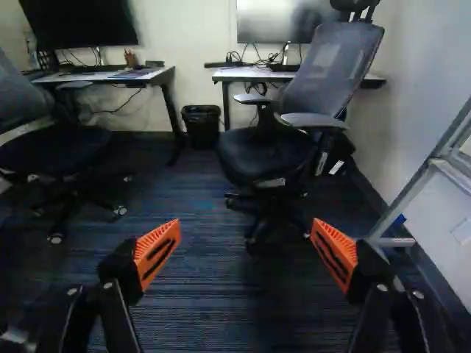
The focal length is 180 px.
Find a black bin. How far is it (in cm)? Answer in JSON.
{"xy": [200, 118], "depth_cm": 172.2}
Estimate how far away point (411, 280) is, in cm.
91.1
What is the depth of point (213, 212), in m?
1.255
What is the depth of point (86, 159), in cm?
91.3
